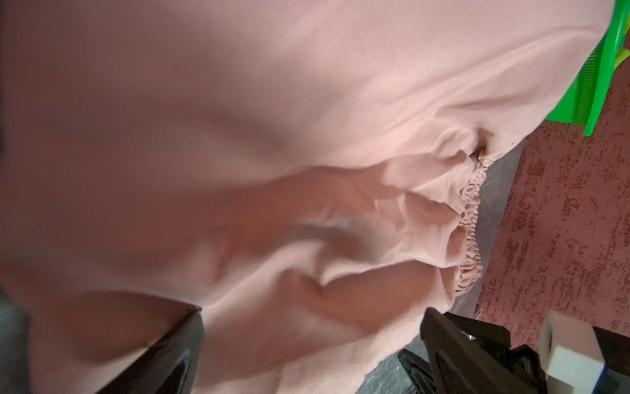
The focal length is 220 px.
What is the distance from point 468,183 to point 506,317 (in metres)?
0.681

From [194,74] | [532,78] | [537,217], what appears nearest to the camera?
[194,74]

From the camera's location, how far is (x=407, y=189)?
0.142 meters

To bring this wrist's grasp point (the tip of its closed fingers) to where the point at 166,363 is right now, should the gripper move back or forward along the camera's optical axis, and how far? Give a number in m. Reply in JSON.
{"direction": "back", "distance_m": 0.022}

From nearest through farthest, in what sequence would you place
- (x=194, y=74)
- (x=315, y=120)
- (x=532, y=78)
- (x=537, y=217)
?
(x=194, y=74), (x=315, y=120), (x=532, y=78), (x=537, y=217)

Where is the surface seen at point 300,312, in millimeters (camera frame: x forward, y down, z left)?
(110, 54, 6)

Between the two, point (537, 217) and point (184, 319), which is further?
point (537, 217)

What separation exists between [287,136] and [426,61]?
7.1 centimetres

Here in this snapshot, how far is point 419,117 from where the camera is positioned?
0.411ft

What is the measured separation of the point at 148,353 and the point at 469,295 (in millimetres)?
627

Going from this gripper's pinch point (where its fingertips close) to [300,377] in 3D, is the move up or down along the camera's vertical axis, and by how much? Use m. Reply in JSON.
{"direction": "down", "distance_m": 0.035}

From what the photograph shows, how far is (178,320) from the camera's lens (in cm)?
8.5

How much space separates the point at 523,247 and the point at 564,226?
94mm

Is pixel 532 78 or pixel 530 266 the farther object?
pixel 530 266

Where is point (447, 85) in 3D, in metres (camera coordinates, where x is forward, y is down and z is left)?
(0.118, -0.055, -0.072)

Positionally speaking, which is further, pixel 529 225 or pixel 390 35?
pixel 529 225

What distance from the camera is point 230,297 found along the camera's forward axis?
95 mm

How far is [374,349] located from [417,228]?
7.3cm

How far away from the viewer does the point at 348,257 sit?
0.394ft

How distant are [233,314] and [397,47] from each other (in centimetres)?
12.7

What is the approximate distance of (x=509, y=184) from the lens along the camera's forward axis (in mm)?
535

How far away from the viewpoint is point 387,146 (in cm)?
12.4

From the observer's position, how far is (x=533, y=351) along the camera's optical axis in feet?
0.679

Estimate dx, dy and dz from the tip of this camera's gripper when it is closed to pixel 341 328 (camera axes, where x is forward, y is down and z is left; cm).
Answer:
(2.6, 1.6, -1.7)

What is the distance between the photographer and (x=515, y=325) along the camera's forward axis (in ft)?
1.974

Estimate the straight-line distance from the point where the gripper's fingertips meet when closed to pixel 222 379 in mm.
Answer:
47

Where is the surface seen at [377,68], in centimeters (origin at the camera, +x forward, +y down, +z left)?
(9.1, -4.9, -2.7)
